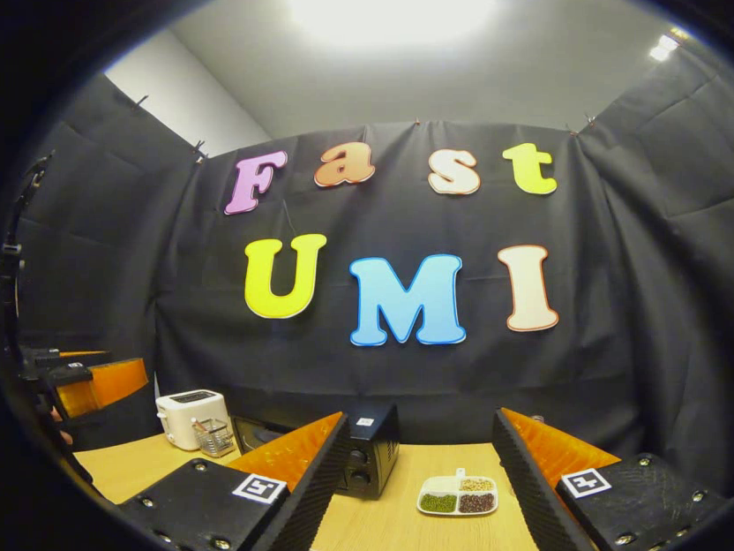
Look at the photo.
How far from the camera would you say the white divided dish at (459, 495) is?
35.2 cm
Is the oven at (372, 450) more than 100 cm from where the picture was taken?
No
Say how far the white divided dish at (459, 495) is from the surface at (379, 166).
113.5 cm
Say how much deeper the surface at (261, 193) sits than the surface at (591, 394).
49.5 cm
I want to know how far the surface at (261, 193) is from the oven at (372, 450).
107.8 cm
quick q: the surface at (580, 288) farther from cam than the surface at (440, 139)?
No
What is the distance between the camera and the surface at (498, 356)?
70.8 cm
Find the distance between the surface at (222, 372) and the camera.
91.8 cm
